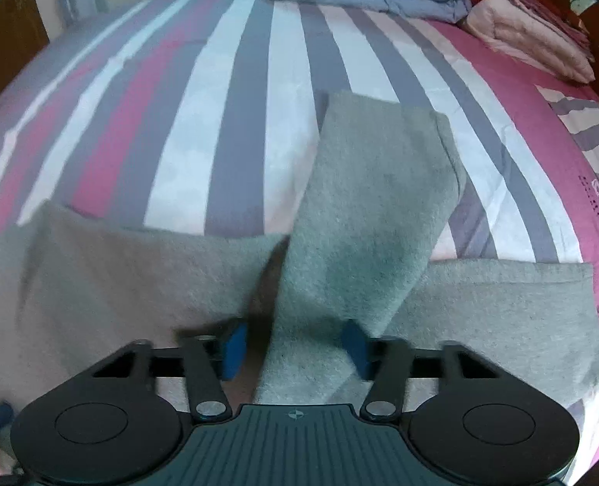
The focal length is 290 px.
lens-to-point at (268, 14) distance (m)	0.46
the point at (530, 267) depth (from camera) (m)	0.22
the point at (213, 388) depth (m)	0.06
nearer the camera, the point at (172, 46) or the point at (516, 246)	point at (516, 246)
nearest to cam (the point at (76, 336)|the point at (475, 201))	point at (76, 336)
